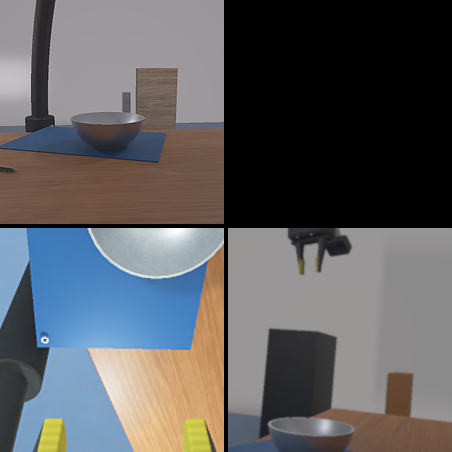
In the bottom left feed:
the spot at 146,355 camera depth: 55.3 centimeters
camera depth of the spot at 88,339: 53.2 centimeters
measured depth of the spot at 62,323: 51.5 centimeters
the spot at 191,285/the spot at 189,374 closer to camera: The spot at 191,285
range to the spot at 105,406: 183.1 centimeters
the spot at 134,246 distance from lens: 42.3 centimeters
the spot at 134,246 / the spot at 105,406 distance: 147.7 centimeters
